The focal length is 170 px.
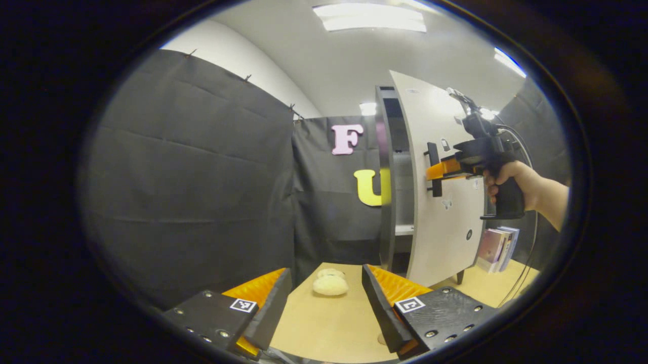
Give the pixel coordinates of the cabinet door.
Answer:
[445, 222]

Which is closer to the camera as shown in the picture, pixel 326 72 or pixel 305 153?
pixel 305 153

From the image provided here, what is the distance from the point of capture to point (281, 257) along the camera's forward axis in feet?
3.370

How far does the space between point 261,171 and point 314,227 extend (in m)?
0.614

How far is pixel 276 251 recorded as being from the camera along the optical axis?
1.009 meters

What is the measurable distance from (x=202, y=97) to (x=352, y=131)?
130.8 centimetres

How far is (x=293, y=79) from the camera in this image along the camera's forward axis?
2.817 meters

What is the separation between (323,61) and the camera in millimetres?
2206

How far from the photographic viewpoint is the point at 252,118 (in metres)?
1.055

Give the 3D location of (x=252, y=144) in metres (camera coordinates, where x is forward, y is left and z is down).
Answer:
(1.029, 0.491, -0.307)

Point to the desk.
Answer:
(324, 328)

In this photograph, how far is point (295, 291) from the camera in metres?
0.566

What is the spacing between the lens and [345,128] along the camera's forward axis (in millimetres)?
1494

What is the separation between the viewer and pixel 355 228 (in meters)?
1.128

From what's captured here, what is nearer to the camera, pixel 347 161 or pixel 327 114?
pixel 347 161

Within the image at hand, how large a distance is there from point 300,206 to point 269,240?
0.403m

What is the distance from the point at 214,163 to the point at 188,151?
18.2cm

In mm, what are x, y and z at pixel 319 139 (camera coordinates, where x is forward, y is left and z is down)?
(1475, 36, -468)
